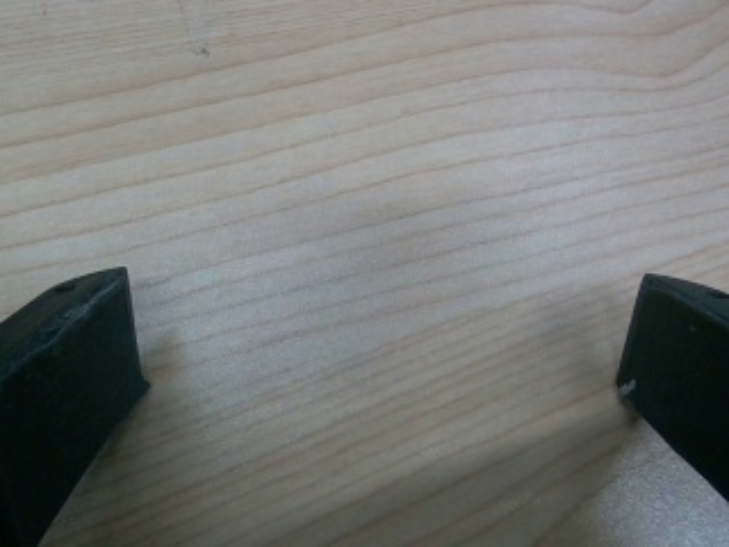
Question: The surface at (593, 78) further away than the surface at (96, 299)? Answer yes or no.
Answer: Yes

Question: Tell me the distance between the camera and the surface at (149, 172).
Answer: Approximately 12.8 cm

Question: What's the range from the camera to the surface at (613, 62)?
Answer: Approximately 16.2 cm

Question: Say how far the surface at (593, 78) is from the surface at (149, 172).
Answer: Approximately 13.6 cm

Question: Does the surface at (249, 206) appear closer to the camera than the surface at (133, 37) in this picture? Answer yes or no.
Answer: Yes

